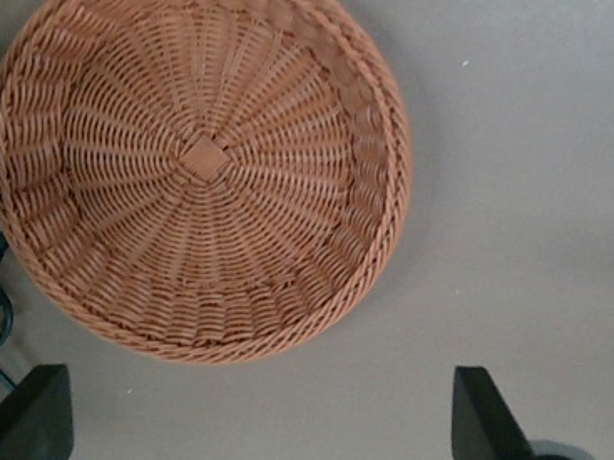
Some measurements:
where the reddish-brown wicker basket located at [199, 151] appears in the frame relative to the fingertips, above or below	Above.
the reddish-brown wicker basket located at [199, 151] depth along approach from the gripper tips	317 millimeters.
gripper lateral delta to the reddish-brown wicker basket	Left 70 millimeters.
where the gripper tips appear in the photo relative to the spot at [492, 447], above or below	Above.
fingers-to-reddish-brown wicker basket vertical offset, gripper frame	Up 13 millimeters.
